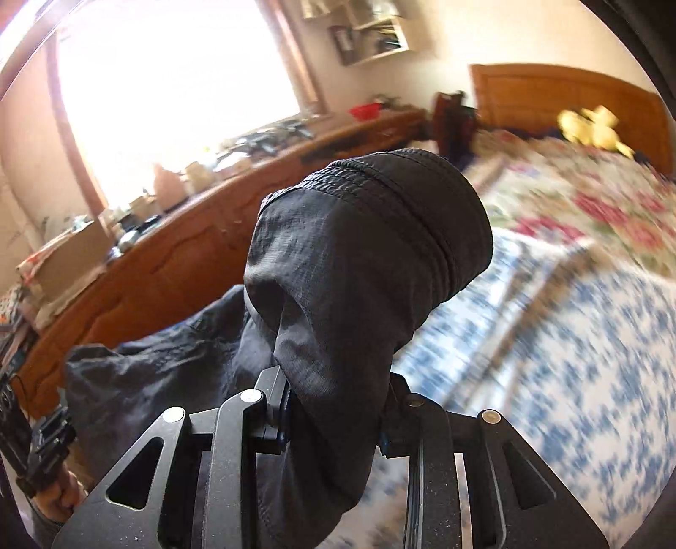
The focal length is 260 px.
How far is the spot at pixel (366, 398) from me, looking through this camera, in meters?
Close to 0.072 meters.
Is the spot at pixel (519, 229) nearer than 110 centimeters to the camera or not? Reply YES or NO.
YES.
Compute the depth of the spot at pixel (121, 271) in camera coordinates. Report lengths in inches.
I'd estimate 24.7 inches.
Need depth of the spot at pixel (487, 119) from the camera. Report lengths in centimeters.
About 120.0 centimeters.
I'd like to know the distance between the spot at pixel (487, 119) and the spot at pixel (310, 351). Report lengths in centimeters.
The distance is about 183.6 centimeters.
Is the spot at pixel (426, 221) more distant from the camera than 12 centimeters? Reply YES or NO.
NO.
